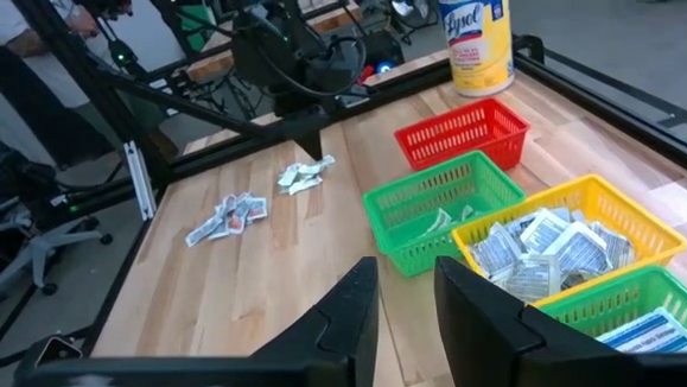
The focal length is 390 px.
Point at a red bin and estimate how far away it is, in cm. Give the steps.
Location: (481, 126)
Endpoints: (395, 134), (524, 133)
Apparent span = sqrt((524 - 395)**2 + (134 - 133)**2) = 129 px
Physical span ~ 17.5 cm
Distance = focal length * physical span / apparent span = 390 * 17.5 / 129 = 52.9 cm
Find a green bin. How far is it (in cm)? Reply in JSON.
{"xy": [465, 182], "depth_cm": 47.5}
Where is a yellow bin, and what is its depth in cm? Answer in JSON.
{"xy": [589, 195], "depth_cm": 37.4}
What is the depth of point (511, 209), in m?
0.369
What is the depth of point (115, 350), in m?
0.457
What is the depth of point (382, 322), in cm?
38.2
